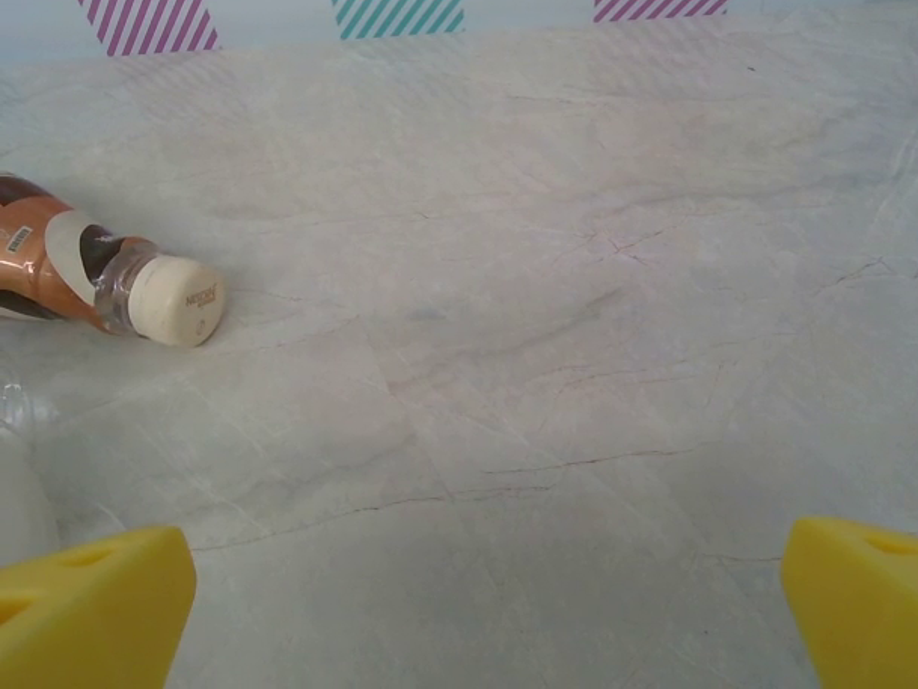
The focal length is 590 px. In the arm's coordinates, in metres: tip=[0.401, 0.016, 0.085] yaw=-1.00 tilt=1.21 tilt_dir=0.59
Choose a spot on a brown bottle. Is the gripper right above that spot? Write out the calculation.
Brown bottle: at (65, 267)
Going straight down, the gripper lands at: (502, 669)
Offset right in the image ≈ -0.148 m
Offset up in the image ≈ 0.120 m
Image right, in the arm's axes = (cos(yaw), sin(yaw)) = (cos(-1.00), sin(-1.00)) = (0.540, -0.841)
Image up, in the arm's axes = (-sin(yaw), cos(yaw)) = (0.841, 0.540)
Move = offset right × image right + offset up × image up = -0.148 × (0.540, -0.841) + 0.120 × (0.841, 0.540) = (0.021, 0.189) m
Target = tip + move = (0.401, 0.016) + (0.021, 0.189) = (0.422, 0.205) m
Length of the move = √(0.021² + 0.189²) = 0.190 m
Lined up (within 0.02 m)? 0.190 ≥ 0.02, so no
